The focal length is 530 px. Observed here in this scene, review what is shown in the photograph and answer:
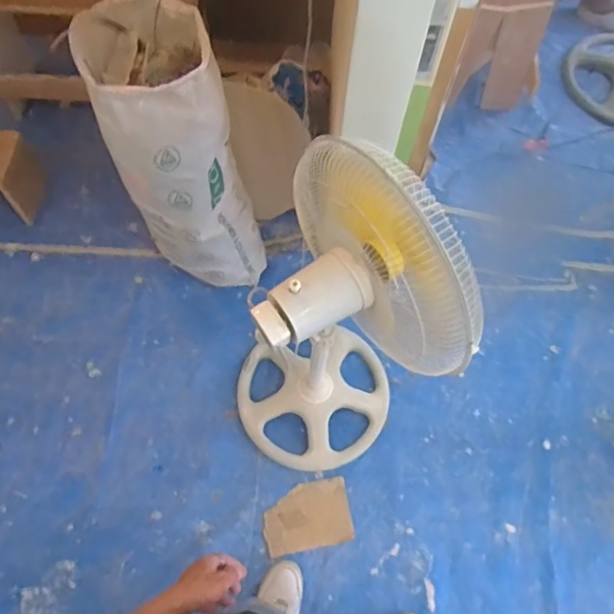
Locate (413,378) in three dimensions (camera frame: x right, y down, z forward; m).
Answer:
(0.306, 0.205, 1.521)

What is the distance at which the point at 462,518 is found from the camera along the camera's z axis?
1.39m

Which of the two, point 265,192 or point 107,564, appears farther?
point 265,192

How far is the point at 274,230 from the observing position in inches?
67.84

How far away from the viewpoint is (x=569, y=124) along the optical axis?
1961 millimetres

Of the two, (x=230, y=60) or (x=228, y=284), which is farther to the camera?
(x=230, y=60)

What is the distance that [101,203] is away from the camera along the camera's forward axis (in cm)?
176.3

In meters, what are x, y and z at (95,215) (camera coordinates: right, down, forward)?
(-0.705, -0.306, 1.760)

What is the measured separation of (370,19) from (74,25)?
0.71 m

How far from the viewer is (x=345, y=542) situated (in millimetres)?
1325

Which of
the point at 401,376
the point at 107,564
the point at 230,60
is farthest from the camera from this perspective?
the point at 230,60

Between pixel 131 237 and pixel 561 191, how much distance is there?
4.801ft

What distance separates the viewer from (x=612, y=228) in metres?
1.70

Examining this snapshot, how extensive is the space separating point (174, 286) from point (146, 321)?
15.5 cm

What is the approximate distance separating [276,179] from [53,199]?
73.7 cm

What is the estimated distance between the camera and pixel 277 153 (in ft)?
5.34

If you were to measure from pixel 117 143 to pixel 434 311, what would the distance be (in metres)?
0.81

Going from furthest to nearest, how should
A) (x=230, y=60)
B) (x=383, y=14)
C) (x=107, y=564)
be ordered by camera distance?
(x=230, y=60) > (x=107, y=564) > (x=383, y=14)

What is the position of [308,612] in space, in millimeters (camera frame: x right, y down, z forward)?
(3, 724, 1251)

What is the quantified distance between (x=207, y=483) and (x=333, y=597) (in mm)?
419

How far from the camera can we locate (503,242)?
173.6cm

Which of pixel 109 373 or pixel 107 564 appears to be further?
pixel 109 373

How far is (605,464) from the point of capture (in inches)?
56.69
